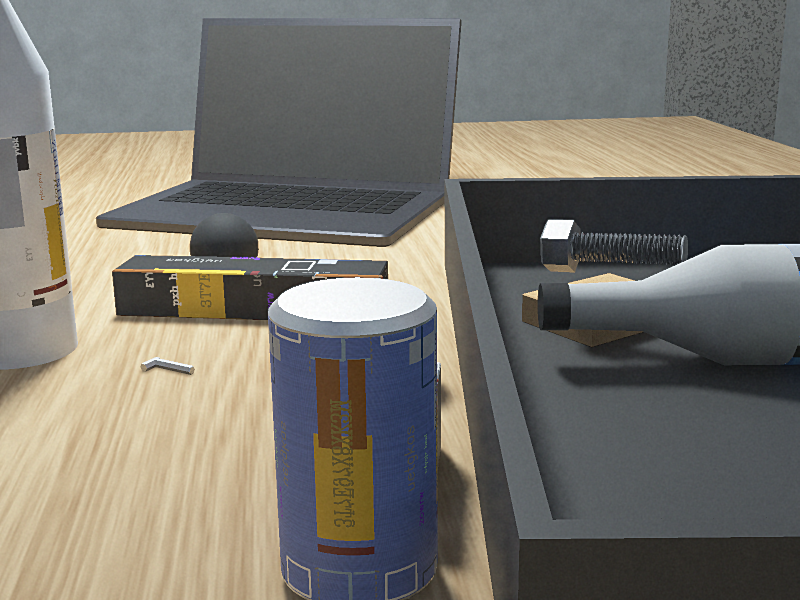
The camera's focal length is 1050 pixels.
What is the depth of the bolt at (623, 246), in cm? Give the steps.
Physical size ≈ 9.5 cm
Edges: (540, 246), (687, 246)
Apparent size = 687 - 540 = 147 px
Depth = focal length × physical size / apparent size = 1050 × 9.5 / 147 = 67.9 cm
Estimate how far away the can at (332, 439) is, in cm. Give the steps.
Physical size ≈ 6.4 cm
Edges: (274, 439), (436, 439)
Apparent size = 436 - 274 = 162 px
Depth = focal length × physical size / apparent size = 1050 × 6.4 / 162 = 41.5 cm
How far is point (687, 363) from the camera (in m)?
0.670
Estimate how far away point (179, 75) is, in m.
3.567
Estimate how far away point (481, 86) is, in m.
3.902
